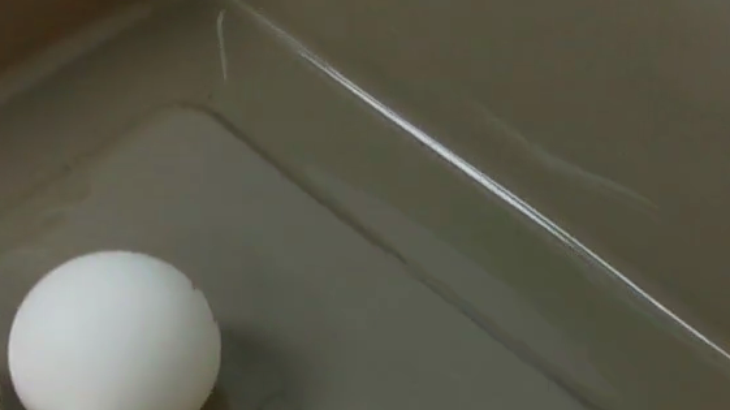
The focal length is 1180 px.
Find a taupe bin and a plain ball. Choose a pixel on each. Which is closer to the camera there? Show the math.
Taupe bin: pixel (675, 249), depth ≈ 27.3 cm
Plain ball: pixel (115, 340), depth ≈ 21.8 cm
Compare the depths: 21.8 < 27.3
Answer: plain ball
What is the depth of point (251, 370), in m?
0.258
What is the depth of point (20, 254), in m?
0.268
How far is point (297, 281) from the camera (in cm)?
27.3
